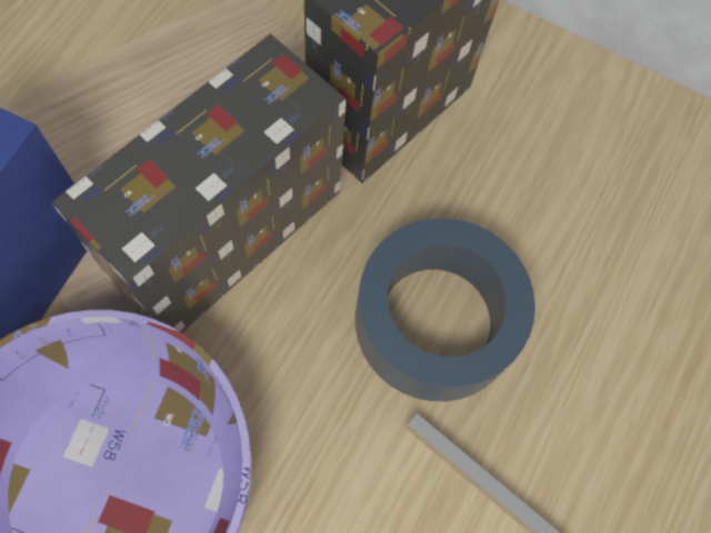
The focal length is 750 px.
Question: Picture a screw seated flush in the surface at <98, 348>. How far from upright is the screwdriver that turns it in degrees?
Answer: 73

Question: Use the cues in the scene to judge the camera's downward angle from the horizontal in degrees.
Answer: 69

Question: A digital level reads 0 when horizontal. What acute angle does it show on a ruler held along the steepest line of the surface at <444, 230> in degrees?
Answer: 0

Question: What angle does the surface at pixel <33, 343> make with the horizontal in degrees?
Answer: 87

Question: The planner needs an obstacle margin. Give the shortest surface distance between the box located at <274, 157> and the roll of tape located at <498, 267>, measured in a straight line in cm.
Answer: 6.0

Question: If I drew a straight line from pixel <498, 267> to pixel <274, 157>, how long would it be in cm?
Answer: 16.5

